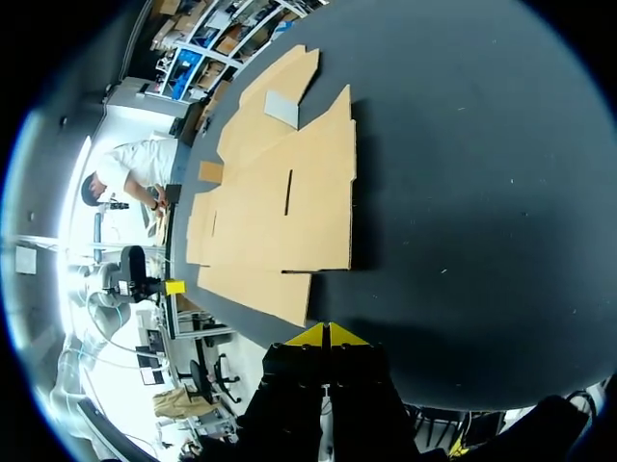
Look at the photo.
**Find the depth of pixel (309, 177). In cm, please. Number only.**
16

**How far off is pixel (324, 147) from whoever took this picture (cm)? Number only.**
15

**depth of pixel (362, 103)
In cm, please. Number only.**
13

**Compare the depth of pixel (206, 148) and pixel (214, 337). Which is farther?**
pixel (214, 337)

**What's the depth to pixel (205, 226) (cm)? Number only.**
32

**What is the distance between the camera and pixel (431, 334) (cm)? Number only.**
9

